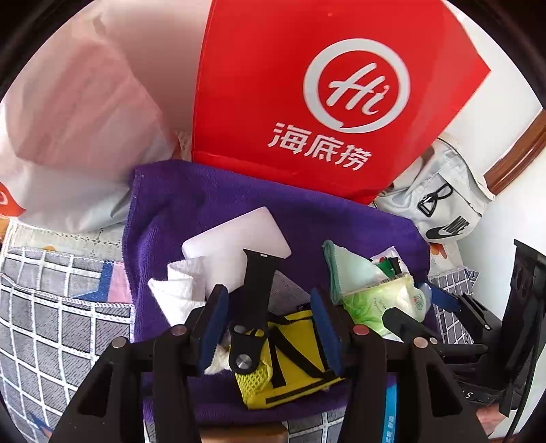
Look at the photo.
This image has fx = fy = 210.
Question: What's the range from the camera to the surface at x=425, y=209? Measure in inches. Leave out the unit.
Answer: 9.8

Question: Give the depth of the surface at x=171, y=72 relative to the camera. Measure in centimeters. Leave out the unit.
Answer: 15.6

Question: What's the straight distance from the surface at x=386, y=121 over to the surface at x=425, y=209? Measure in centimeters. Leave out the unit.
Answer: 18.3

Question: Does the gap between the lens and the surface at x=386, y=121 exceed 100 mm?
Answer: Yes

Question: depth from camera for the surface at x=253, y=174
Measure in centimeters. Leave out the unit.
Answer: 20.0

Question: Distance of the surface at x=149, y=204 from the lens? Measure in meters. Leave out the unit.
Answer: 0.140

